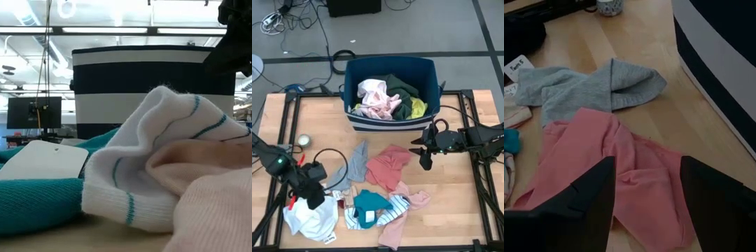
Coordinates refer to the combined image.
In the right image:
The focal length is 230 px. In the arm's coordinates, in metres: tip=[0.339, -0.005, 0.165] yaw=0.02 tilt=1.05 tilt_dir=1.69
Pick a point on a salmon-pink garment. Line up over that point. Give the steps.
Salmon-pink garment: pixel (624, 161)
Where the gripper would land: (662, 236)
Gap right in the picture ≈ -0.035 m
Gap up in the picture ≈ 0.081 m
Picture right, in the arm's axes = (cos(yaw), sin(yaw)) = (cos(0.02), sin(0.02)) = (1.000, 0.020)
Picture up, in the arm's axes = (-sin(yaw), cos(yaw)) = (-0.020, 1.000)
Move = gap right × picture right + gap up × picture up = -0.035 × (1.000, 0.020) + 0.081 × (-0.020, 1.000) = (-0.037, 0.080) m
Goal = tip + move = (0.339, -0.005) + (-0.037, 0.080) = (0.302, 0.075) m
Length of the move = √((-0.037)² + 0.080²) = 0.088 m
Lined up before the move (within 0.02 m)? 0.088 ≥ 0.02, so no
